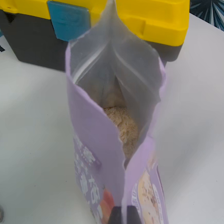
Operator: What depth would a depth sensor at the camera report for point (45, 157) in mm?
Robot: Its depth is about 305 mm.
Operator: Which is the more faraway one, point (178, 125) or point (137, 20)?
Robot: Point (178, 125) lies farther out.
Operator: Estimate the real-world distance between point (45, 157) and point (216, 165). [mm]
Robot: Roughly 301 mm in a straight line.
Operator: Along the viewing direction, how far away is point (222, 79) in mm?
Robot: Close to 404 mm.
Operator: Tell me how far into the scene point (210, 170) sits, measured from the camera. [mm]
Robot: Somewhere near 292 mm.
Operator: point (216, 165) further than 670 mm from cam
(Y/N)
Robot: N
